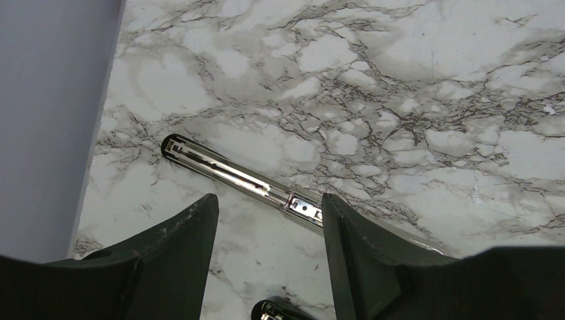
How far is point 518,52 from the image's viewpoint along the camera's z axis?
25.6cm

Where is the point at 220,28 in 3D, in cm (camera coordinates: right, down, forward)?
(-7.4, -15.6, 33.0)

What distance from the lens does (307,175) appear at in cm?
27.8

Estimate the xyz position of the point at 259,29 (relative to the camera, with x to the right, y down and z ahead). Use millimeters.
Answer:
(-28, -149, 319)

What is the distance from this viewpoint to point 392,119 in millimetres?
270

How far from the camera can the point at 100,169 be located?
1.093 feet

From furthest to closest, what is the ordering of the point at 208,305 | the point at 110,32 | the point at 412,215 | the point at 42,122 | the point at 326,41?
the point at 110,32
the point at 42,122
the point at 326,41
the point at 208,305
the point at 412,215

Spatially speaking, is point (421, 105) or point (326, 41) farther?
point (326, 41)

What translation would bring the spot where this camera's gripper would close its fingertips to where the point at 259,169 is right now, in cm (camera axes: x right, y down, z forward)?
(-1.8, -1.3, 14.1)

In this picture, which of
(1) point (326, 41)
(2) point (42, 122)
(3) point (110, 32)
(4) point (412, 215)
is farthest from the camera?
(3) point (110, 32)

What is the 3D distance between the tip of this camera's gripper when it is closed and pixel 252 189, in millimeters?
119

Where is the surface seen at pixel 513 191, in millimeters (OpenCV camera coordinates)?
(190, 23, 238)

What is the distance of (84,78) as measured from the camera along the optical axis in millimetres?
363

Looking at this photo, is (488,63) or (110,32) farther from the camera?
(110,32)

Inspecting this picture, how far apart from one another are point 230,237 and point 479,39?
0.989 feet

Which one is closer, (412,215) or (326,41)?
(412,215)

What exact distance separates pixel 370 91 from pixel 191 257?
0.774 feet

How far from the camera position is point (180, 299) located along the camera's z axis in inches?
3.56

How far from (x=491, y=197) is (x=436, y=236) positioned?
56 millimetres

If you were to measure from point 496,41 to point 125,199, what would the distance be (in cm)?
40.5

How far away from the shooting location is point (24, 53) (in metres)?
0.30

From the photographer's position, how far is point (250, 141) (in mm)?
298

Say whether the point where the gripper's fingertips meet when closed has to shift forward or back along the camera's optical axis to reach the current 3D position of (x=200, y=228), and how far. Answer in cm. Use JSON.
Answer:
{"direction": "back", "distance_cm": 3.5}

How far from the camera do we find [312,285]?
26.0 centimetres

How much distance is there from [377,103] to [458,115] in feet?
0.23

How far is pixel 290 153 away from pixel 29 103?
290 mm

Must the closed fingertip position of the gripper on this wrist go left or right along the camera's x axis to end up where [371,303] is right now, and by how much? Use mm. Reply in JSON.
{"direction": "right", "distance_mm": 29}
